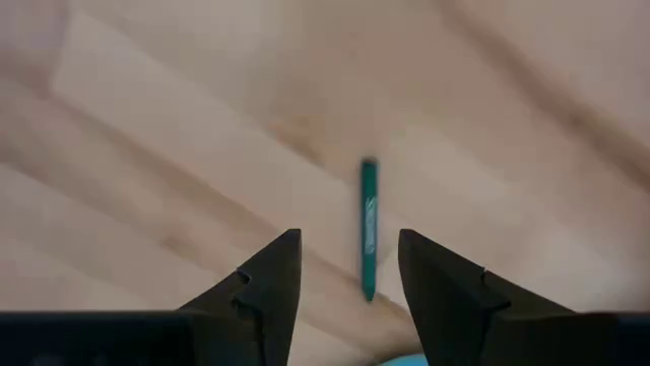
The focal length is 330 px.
Where does the slim dark-green stick sit laterally compared with the fingertips? [centimetres]
=> 1.3 cm right
What is the depth value of the slim dark-green stick? [centimetres]
=> 17.6 cm
